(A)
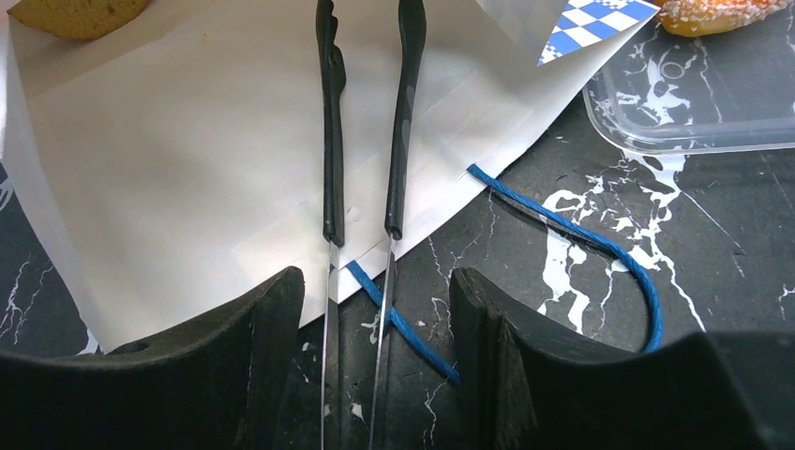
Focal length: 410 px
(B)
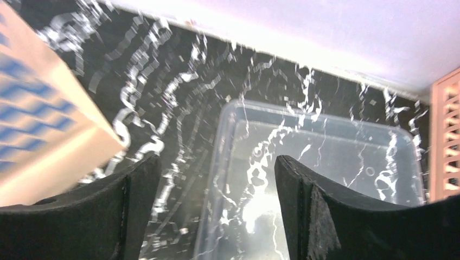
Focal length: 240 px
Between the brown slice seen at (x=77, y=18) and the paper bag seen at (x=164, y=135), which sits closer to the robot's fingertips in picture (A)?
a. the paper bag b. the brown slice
a. the paper bag
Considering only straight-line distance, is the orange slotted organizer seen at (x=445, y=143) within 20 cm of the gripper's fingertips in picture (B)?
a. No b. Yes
a. No
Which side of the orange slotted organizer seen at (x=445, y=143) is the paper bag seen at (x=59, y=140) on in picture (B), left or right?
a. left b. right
a. left
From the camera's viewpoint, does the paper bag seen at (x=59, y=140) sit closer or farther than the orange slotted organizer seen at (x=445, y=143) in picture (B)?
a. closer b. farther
a. closer
